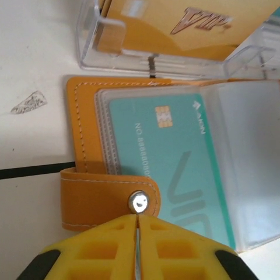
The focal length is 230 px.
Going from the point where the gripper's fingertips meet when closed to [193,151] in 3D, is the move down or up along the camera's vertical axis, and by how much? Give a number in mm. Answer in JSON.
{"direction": "up", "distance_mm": 28}

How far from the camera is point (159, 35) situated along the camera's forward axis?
0.380ft

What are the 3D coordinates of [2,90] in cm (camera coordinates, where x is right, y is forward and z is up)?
(-5.8, 9.5, 2.1)

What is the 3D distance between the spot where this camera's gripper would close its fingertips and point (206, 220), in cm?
4.3

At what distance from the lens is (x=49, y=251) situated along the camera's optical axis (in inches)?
2.49

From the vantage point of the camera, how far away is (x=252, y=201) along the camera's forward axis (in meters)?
0.134

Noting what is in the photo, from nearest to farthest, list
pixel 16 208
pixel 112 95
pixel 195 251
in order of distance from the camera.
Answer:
pixel 195 251 → pixel 16 208 → pixel 112 95

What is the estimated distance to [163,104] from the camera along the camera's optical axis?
0.120m

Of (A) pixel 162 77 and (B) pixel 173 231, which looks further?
(A) pixel 162 77

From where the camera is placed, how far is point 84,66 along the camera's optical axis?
4.46 inches

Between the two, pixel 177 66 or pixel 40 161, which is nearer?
pixel 40 161

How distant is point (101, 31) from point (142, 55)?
30 millimetres

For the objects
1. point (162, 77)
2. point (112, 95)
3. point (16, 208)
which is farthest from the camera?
point (162, 77)

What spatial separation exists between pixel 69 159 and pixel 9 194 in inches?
1.07

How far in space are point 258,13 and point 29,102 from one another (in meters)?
0.120

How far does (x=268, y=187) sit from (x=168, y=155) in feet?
0.241

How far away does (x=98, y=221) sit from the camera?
0.288 ft

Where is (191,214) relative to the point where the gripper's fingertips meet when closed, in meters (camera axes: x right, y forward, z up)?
(0.027, 0.022, -0.002)

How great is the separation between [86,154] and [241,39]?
110mm

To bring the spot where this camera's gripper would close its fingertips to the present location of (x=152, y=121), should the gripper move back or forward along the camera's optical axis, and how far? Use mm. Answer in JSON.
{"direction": "forward", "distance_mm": 22}

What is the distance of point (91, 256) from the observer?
0.237 feet

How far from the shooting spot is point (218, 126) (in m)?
0.132

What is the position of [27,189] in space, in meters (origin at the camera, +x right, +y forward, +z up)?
(-0.046, 0.093, -0.020)

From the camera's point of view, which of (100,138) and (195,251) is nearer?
(195,251)

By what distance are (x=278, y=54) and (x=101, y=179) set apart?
0.599ft

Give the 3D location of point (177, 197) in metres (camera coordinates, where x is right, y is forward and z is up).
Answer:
(0.018, 0.113, -0.028)

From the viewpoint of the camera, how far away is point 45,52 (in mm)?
106
